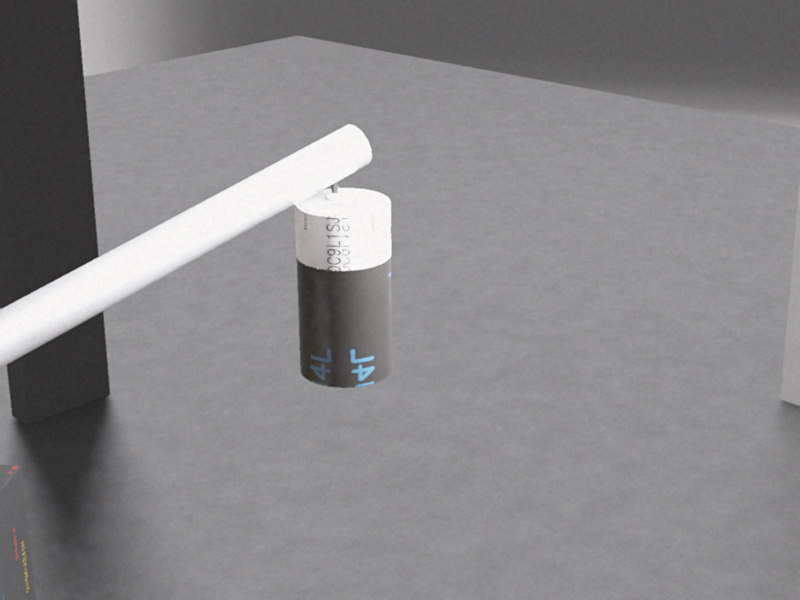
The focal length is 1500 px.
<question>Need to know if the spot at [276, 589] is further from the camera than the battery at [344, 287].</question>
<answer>yes</answer>
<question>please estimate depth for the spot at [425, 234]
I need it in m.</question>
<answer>4.05m</answer>
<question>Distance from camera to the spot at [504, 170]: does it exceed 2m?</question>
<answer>yes</answer>
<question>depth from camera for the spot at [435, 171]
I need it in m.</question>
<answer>4.63m</answer>
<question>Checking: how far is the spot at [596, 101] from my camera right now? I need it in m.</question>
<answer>5.49m</answer>
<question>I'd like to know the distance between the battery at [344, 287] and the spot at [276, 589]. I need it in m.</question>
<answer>2.03m</answer>
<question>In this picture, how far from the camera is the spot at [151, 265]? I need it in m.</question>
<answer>0.37m</answer>
